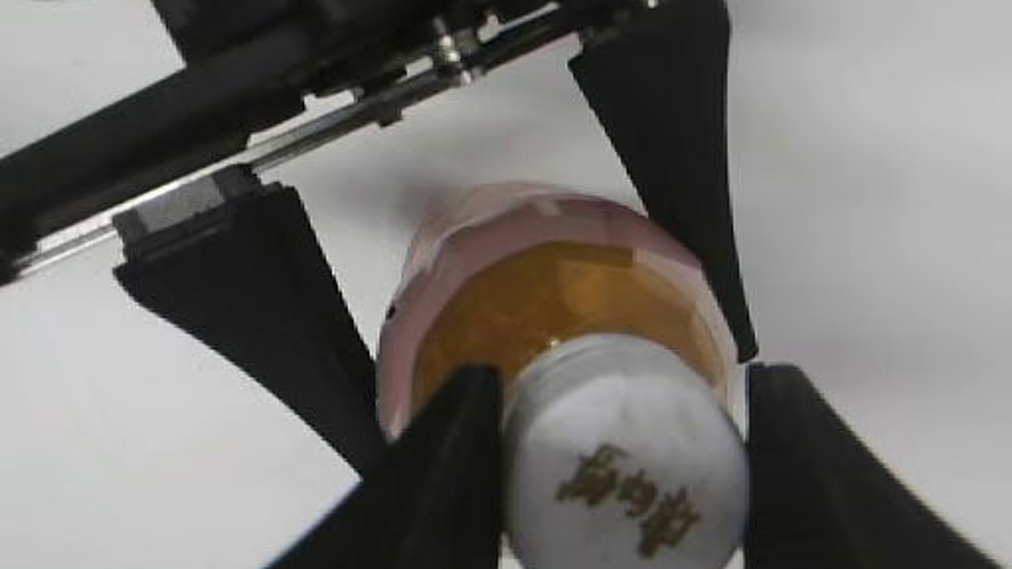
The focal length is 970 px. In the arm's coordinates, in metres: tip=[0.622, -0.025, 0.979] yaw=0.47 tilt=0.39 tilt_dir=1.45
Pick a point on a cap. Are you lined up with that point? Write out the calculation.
Cap: pixel (631, 487)
Spot straight below the gripper: (628, 445)
Error right in the picture ≈ -0.002 m
Error up in the picture ≈ 0.000 m
Picture right, in the arm's axes = (cos(yaw), sin(yaw)) = (cos(0.47), sin(0.47)) = (0.892, 0.453)
Picture up, in the arm's axes = (-sin(yaw), cos(yaw)) = (-0.453, 0.892)
Move = error right * picture right + error up * picture up = -0.002 * (0.892, 0.453) + 0.000 * (-0.453, 0.892) = (-0.002, -0.001) m
Target = tip + move = (0.622, -0.025) + (-0.002, -0.001) = (0.620, -0.026) m
Distance to move = sqrt((-0.002)^2 + (-0.001)^2) = 0.002 m
Lined up (within 0.02 m)? 0.002 < 0.02, so yes
